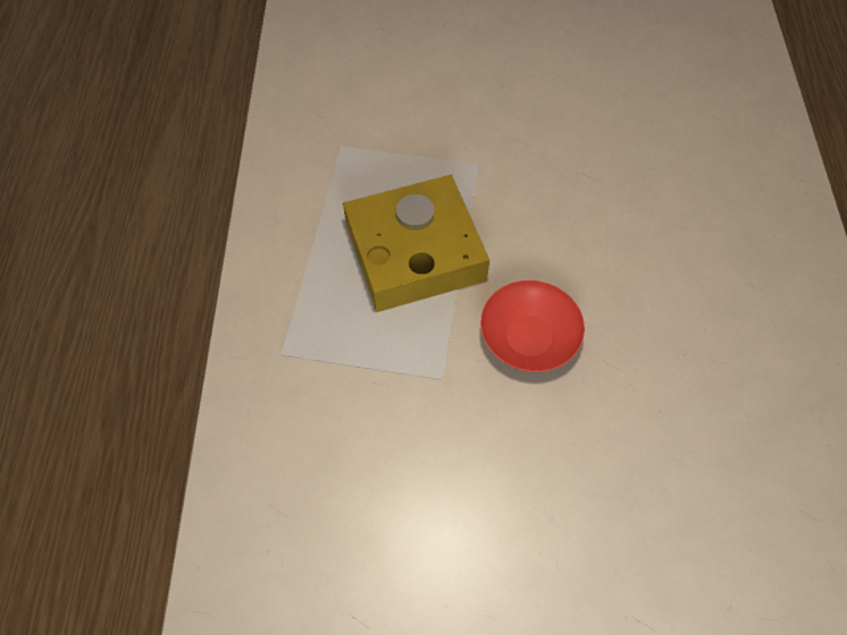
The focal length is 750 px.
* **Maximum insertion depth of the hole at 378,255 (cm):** 0.7
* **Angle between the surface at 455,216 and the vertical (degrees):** 90
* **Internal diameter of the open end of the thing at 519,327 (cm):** 13.4
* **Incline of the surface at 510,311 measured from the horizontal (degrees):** 33
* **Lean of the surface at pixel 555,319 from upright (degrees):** 57
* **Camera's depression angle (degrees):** 61
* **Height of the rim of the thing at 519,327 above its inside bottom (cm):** 3.3
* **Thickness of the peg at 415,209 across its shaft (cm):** 5.3
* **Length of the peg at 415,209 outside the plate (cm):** 1.2
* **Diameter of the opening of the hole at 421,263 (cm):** 3.5
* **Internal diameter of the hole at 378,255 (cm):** 3.1
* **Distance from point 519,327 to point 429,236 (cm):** 17.6
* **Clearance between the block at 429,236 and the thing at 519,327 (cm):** 3.4
